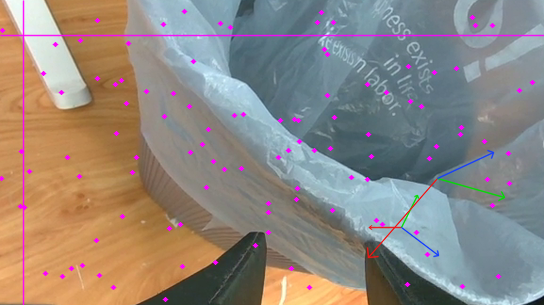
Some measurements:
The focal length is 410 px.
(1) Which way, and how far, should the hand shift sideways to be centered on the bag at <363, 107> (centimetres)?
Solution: 3.0 cm right
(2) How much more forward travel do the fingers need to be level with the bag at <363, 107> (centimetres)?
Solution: approximately 14.5 cm
